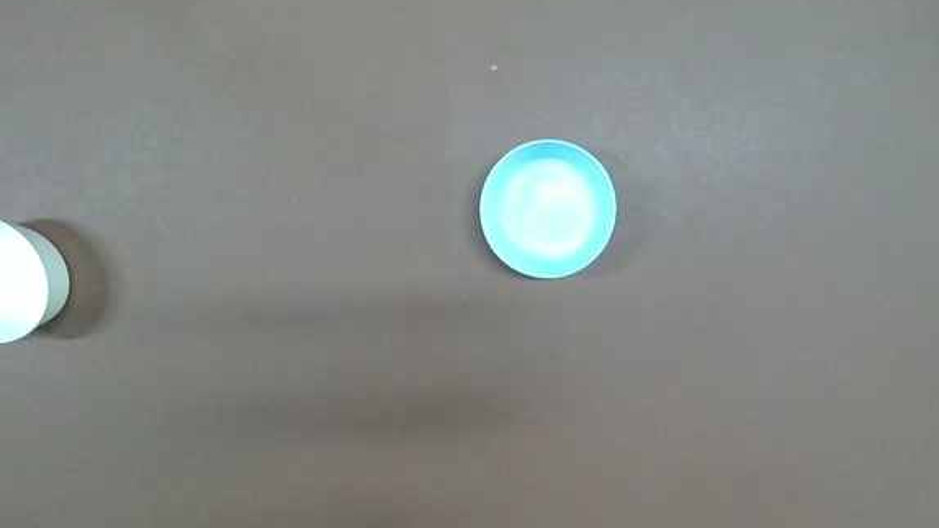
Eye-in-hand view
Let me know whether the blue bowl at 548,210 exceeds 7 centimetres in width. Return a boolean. True
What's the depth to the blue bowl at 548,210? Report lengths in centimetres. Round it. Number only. 59
